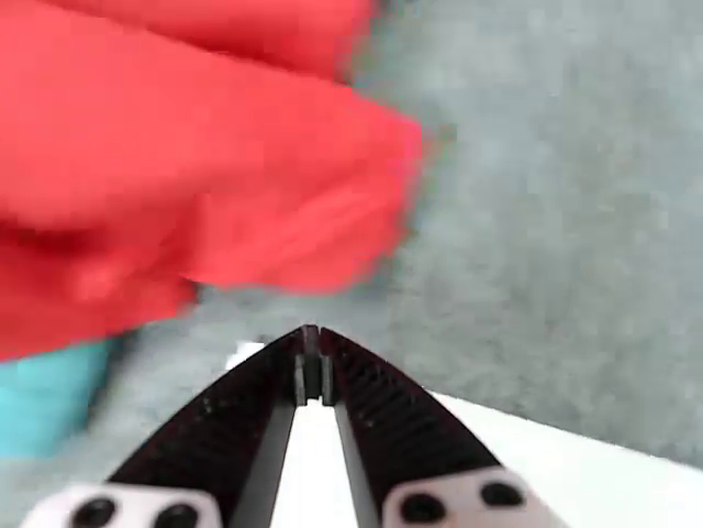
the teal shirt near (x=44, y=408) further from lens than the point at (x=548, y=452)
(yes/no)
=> no
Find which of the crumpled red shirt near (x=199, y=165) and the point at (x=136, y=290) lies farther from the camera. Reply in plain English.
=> Farther: the point at (x=136, y=290)
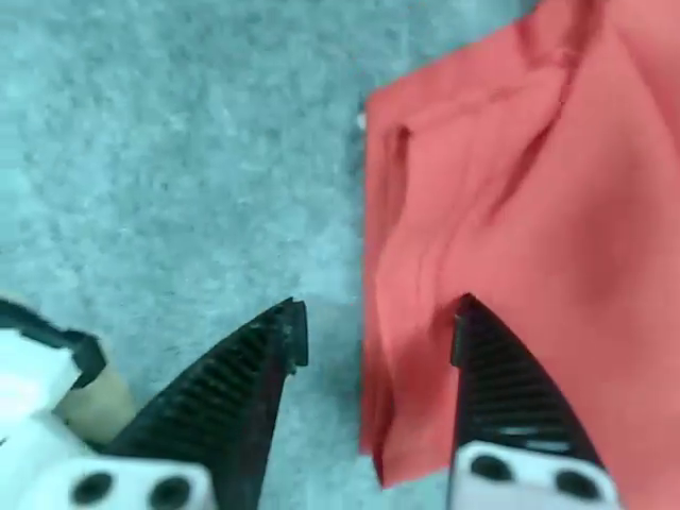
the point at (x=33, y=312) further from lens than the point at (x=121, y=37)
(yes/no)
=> yes
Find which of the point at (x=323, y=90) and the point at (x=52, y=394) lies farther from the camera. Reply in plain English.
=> Farther: the point at (x=52, y=394)
